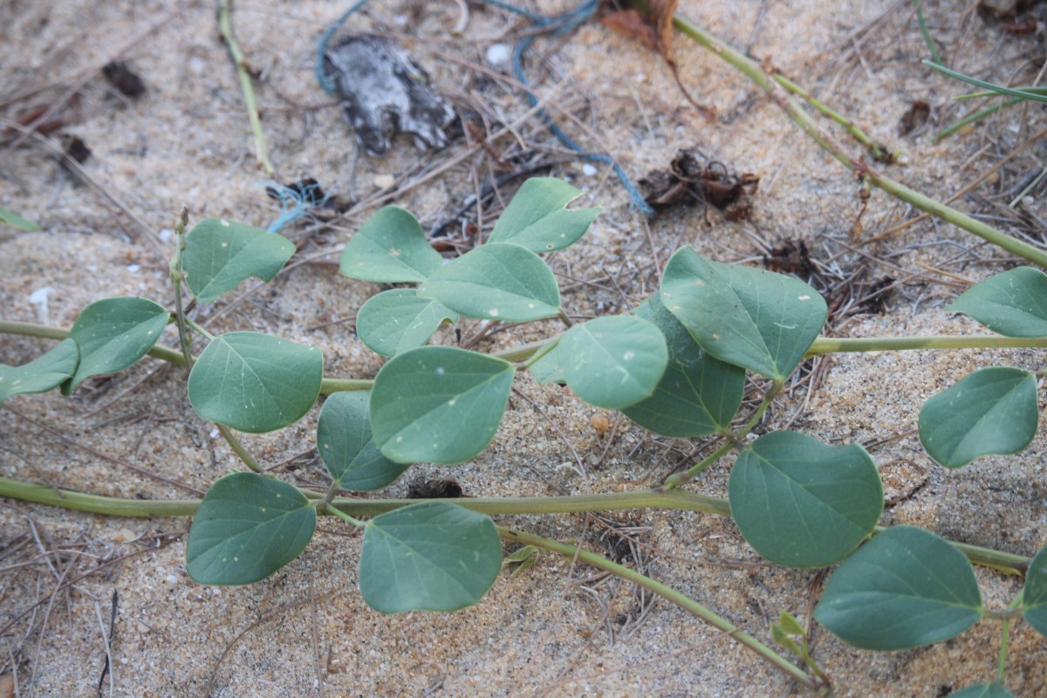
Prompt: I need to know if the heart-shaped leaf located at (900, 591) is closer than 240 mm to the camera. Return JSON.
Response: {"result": false}

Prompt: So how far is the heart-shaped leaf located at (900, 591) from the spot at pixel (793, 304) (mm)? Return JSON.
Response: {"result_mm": 143}

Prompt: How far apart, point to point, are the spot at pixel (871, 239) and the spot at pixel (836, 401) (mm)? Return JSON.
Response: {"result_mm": 123}

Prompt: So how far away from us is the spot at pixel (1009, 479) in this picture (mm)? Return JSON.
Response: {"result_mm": 522}

